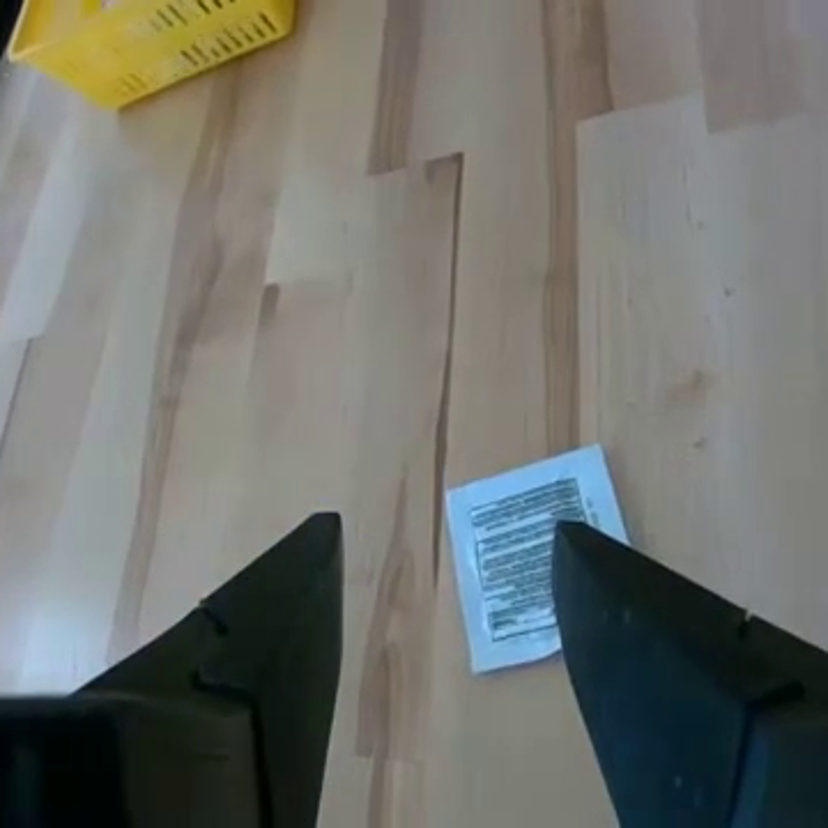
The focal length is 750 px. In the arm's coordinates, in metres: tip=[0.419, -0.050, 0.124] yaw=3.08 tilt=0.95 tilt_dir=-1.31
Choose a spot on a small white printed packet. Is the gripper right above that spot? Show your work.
Small white printed packet: at (527, 553)
Where the gripper would land: (592, 686)
Offset right in the image: about -0.013 m
Offset up in the image: about 0.037 m
Image right, in the arm's axes = (cos(yaw), sin(yaw)) = (cos(3.08), sin(3.08)) = (-0.998, 0.062)
Image up, in the arm's axes = (-sin(yaw), cos(yaw)) = (-0.062, -0.998)
Move = offset right * image right + offset up * image up = -0.013 * (-0.998, 0.062) + 0.037 * (-0.062, -0.998) = (0.011, -0.038) m
Goal = tip + move = (0.419, -0.050) + (0.011, -0.038) = (0.430, -0.088) m
Length of the move = sqrt(0.011^2 + (-0.038)^2) = 0.040 m
Lined up (within 0.02 m)? 0.040 >= 0.02, so no
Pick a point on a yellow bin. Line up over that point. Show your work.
Yellow bin: at (152, 37)
Where the gripper would land: (592, 686)
Offset right in the image: about -0.161 m
Offset up in the image: about 0.311 m
Image right, in the arm's axes = (cos(yaw), sin(yaw)) = (cos(3.08), sin(3.08)) = (-0.998, 0.062)
Image up, in the arm's axes = (-sin(yaw), cos(yaw)) = (-0.062, -0.998)
Move = offset right * image right + offset up * image up = -0.161 * (-0.998, 0.062) + 0.311 * (-0.062, -0.998) = (0.141, -0.320) m
Goal = tip + move = (0.419, -0.050) + (0.141, -0.320) = (0.560, -0.370) m
Length of the move = sqrt(0.141^2 + (-0.320)^2) = 0.350 m
Lined up before moving (within 0.02 m)? 0.350 >= 0.02, so no
